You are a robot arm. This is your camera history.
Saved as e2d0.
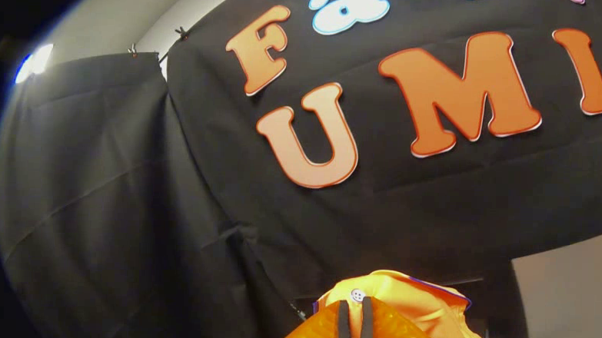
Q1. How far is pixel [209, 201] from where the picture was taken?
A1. 35.2 in

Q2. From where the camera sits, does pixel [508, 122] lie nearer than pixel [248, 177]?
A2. Yep

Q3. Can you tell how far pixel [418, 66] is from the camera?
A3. 21.5 in

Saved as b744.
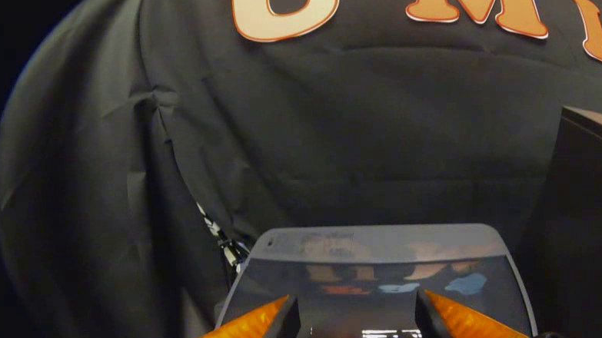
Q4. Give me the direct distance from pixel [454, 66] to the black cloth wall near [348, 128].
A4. 11.9 in

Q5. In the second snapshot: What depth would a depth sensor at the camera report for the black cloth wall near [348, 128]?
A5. 22.4 in

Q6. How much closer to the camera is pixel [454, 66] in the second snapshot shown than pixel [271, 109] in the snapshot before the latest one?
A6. 14.9 in

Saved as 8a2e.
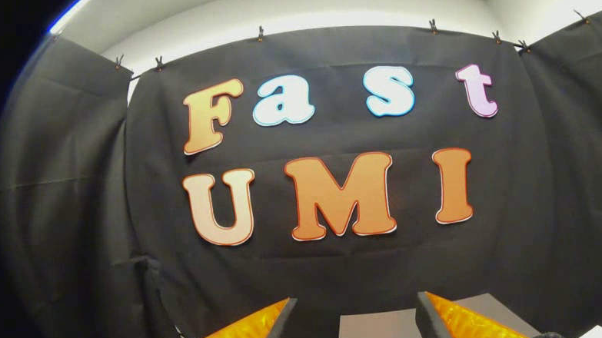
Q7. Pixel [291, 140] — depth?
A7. 34.8 in

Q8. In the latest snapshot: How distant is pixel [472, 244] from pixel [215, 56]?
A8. 56.6 in

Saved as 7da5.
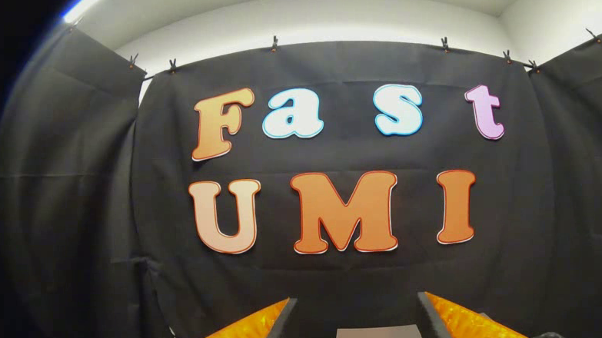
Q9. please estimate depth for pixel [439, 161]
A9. 31.1 in

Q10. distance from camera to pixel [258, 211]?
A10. 35.0 in

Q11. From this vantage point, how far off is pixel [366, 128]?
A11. 34.3 in

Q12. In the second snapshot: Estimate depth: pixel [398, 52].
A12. 17.9 in

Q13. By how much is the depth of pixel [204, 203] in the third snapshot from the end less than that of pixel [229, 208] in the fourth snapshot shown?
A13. 8.8 in

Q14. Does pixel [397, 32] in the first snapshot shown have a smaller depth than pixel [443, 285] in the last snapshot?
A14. Yep

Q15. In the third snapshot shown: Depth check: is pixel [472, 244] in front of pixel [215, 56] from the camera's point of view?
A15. Yep

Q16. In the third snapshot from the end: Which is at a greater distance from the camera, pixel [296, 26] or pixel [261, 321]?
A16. Pixel [296, 26]

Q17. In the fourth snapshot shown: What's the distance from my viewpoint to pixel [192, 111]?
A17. 41.1 in

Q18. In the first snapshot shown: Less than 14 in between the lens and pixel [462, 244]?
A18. Nope

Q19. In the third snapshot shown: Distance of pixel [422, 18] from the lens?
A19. 35.4 in

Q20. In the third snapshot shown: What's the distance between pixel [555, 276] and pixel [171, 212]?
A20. 69.9 in

